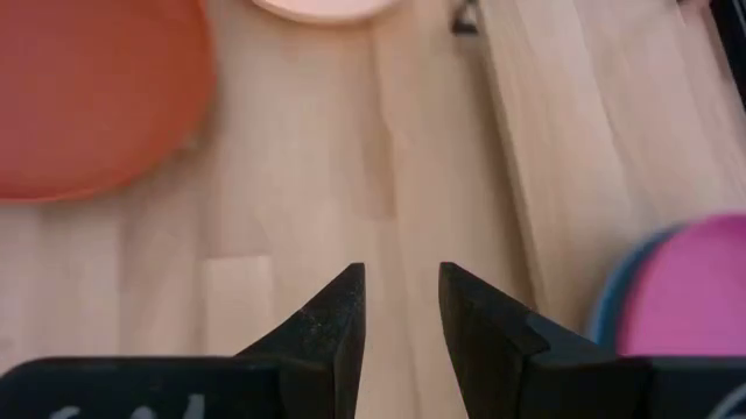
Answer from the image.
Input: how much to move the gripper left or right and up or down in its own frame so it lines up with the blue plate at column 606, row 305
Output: You'd move 12.2cm right and 6.8cm down.
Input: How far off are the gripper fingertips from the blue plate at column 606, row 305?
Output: About 16.3cm straight-line.
